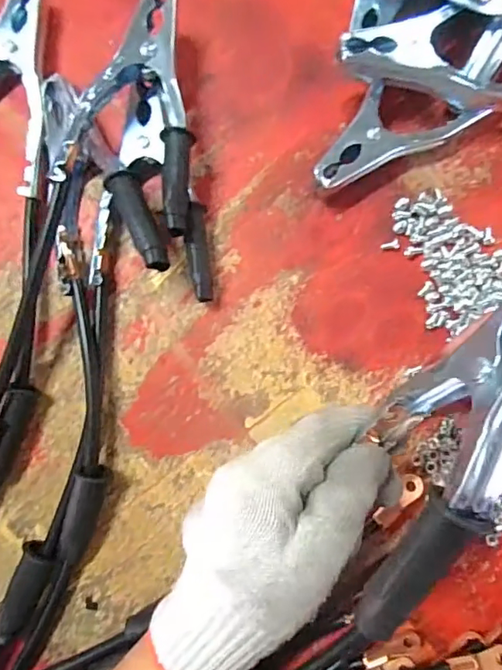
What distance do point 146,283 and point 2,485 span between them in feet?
0.531

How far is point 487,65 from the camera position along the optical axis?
1.019 feet

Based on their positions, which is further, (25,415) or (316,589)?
(25,415)

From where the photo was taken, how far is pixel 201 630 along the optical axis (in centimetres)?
21.2

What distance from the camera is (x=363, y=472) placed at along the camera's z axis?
21.8cm

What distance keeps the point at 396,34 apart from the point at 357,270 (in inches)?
5.47

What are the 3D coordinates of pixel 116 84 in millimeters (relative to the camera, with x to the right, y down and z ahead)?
(-84, -156, 322)

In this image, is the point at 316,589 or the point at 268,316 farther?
the point at 268,316

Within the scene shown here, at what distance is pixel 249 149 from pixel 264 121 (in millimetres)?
21

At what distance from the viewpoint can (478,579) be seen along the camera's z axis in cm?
32.1

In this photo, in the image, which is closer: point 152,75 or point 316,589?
point 316,589

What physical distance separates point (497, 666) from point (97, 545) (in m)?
0.252

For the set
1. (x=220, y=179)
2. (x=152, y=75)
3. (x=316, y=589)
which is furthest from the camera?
(x=220, y=179)

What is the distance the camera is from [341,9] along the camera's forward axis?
34.9 centimetres

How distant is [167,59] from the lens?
31.2 centimetres

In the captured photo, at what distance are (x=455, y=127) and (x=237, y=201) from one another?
14.7 cm

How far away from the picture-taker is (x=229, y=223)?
34.0 centimetres

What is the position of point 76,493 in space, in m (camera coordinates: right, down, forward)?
(-0.108, 0.099, 0.313)

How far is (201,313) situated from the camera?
13.25 inches

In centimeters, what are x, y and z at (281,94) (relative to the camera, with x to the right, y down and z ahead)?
(2.0, -16.1, 34.5)

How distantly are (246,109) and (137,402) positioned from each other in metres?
0.210

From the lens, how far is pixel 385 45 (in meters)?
0.300

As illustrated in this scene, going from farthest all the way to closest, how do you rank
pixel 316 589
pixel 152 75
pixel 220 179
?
pixel 220 179
pixel 152 75
pixel 316 589
